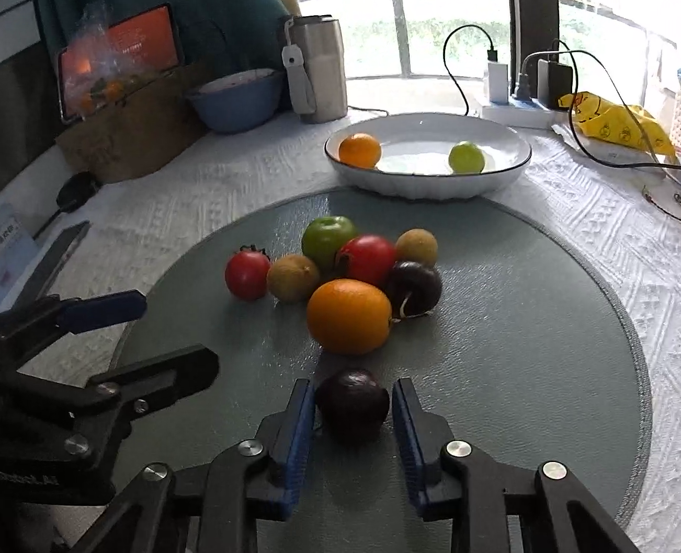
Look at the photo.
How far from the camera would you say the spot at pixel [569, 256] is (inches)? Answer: 6.5 in
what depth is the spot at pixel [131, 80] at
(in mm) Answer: 350 mm
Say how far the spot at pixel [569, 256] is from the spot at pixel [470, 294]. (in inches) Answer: 3.1 in
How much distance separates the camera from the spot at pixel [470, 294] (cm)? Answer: 16.1 cm
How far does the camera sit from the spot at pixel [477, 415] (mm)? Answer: 115 mm
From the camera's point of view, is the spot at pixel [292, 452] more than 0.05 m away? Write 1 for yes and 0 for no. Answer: 1
